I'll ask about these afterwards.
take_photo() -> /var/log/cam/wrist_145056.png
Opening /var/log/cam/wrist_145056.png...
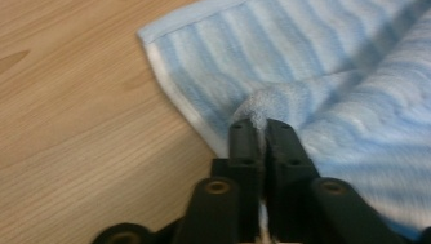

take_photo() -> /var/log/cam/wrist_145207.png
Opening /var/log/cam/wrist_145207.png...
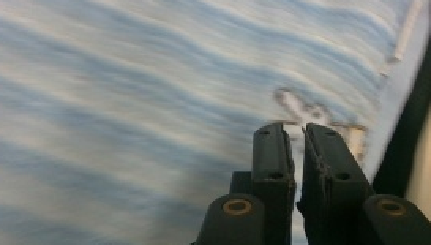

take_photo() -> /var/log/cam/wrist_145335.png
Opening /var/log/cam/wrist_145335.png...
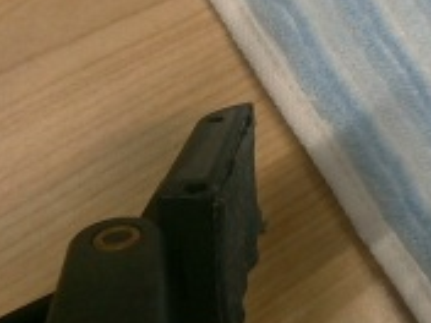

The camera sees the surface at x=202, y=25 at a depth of 13 centimeters.
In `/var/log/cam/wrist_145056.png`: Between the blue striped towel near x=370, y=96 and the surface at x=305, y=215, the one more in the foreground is the surface at x=305, y=215.
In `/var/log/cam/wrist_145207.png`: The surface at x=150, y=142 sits 13 centimeters from the camera.
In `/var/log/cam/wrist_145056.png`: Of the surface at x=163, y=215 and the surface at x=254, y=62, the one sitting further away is the surface at x=254, y=62.
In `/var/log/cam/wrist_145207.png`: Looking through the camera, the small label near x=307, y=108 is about 14 centimeters away.
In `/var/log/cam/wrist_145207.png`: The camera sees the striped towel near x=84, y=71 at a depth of 13 centimeters.
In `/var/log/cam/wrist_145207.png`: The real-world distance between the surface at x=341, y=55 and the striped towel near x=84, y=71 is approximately 10 centimeters.
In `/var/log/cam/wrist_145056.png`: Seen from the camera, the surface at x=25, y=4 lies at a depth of 18 centimeters.
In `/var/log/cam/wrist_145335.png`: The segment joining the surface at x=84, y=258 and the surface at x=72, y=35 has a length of 8 centimeters.
